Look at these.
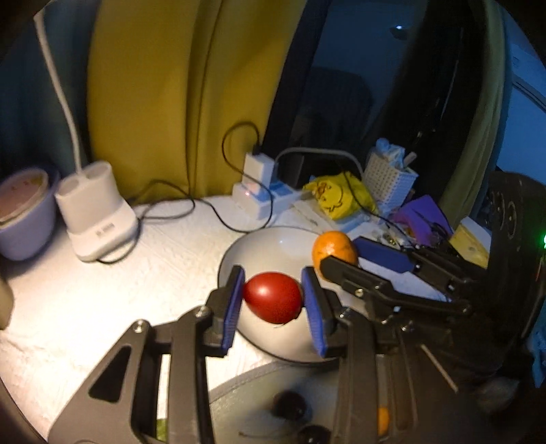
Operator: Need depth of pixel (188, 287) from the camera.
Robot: around 20 cm
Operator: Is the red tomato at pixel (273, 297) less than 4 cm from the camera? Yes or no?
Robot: no
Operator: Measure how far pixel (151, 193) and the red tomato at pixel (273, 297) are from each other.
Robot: around 28 cm
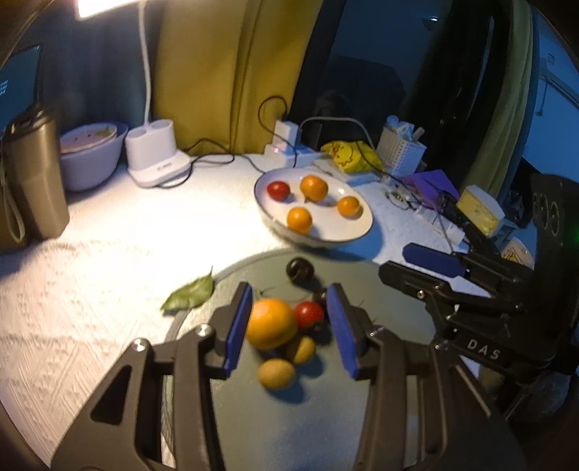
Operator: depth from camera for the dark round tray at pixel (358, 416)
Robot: around 13 cm
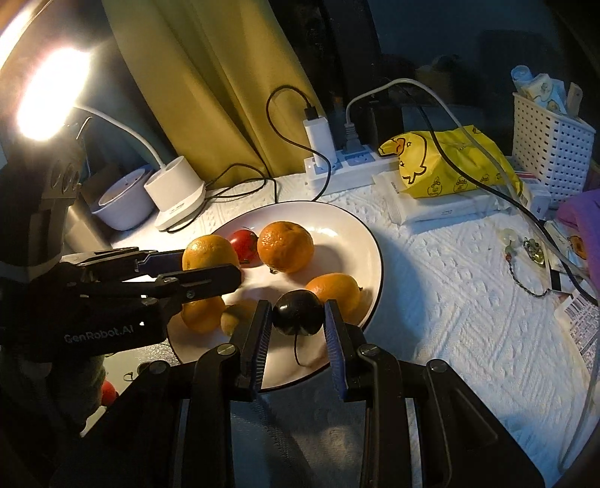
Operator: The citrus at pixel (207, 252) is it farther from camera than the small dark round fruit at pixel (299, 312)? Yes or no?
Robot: yes
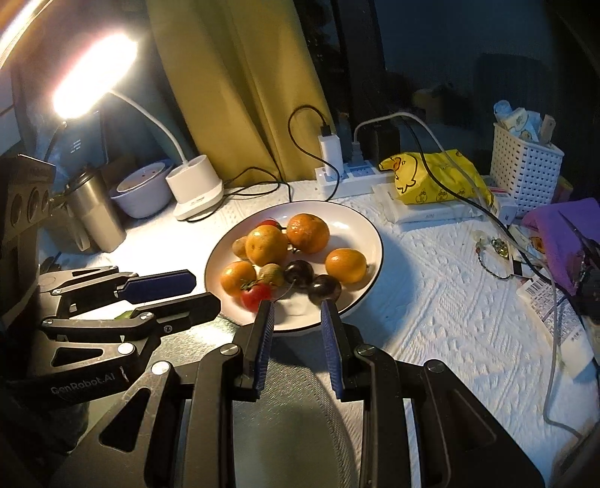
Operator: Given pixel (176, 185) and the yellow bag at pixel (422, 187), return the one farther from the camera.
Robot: pixel (176, 185)
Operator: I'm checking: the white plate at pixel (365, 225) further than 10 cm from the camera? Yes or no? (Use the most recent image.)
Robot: yes
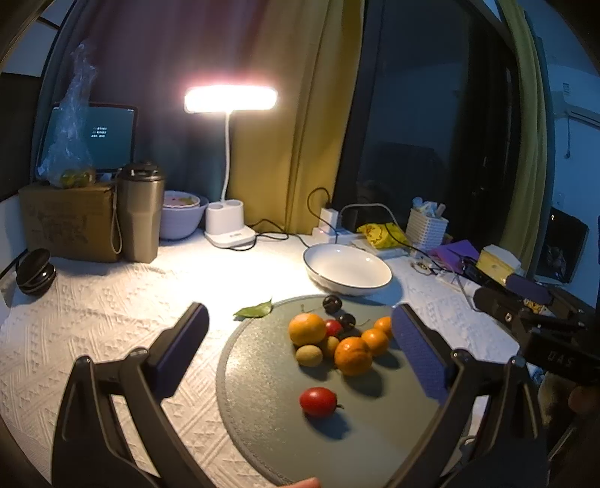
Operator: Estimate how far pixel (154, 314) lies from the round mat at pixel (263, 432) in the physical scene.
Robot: around 20 cm
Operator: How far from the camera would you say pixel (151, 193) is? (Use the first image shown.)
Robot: around 29 cm
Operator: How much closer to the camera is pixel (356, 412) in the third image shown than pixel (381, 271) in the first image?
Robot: 18 cm
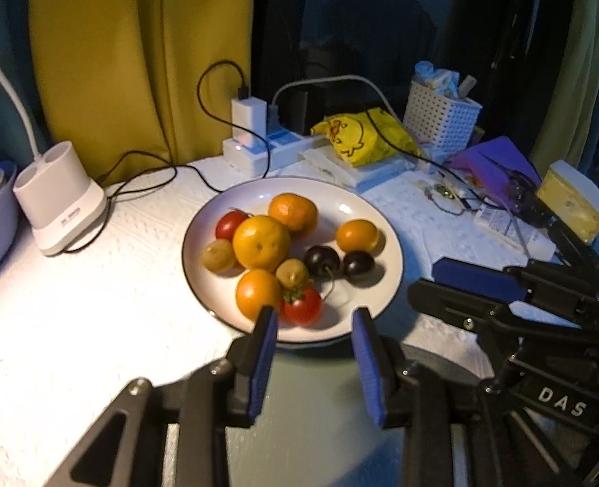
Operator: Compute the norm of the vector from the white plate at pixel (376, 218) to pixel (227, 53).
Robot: around 25 cm
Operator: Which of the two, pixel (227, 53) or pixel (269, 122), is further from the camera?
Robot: pixel (269, 122)
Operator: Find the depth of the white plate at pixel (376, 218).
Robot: around 25 cm
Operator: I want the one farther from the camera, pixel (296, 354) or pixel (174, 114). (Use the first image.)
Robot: pixel (174, 114)
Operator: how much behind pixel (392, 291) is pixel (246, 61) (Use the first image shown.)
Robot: around 11 cm
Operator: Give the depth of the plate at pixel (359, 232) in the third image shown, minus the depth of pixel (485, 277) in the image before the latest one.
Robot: -28 cm
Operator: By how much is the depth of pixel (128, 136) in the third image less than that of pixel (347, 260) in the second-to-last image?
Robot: 20 cm
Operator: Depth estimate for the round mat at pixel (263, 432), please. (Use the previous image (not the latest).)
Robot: around 15 cm
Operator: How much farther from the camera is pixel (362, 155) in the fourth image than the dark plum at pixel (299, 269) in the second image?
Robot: 13 cm
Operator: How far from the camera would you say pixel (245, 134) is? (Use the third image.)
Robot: around 31 cm
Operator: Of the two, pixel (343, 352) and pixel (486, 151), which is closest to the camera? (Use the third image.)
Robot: pixel (343, 352)
